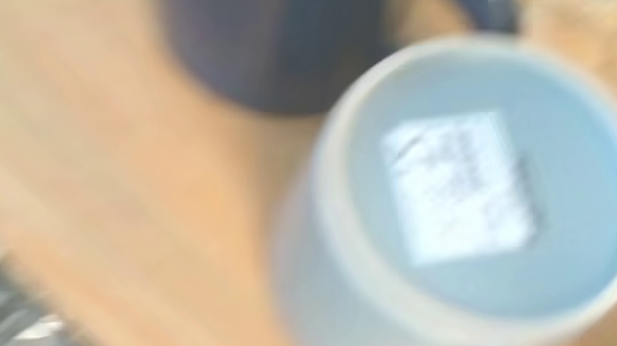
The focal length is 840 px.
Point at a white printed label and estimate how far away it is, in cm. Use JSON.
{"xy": [463, 205], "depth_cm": 20.2}
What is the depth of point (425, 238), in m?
0.199
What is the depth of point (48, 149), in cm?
28.7
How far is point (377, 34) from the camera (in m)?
0.252
